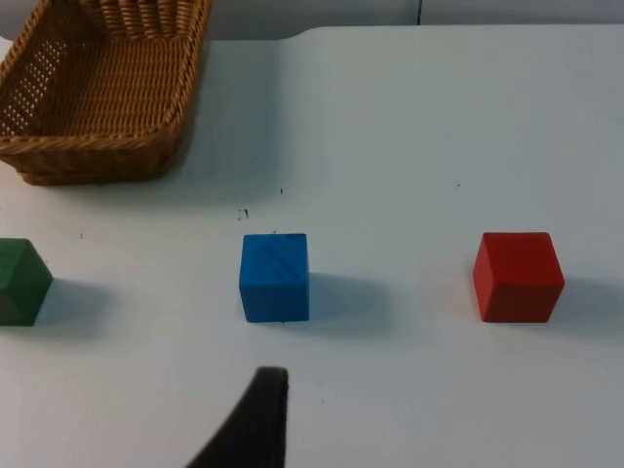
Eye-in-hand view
The red cube seen at x=518, y=276: how wide? Give it in cm. -> 6.9
How wide does the hand have to open to take the blue cube seen at x=275, y=276? Give it in cm. -> 5.0
How far off is the basket from whoever took this picture? Give it in cm. -> 65.6
Let me check the distance from the basket seen at x=97, y=97 to the blue cube seen at x=275, y=276. Give it in cm. -> 36.0
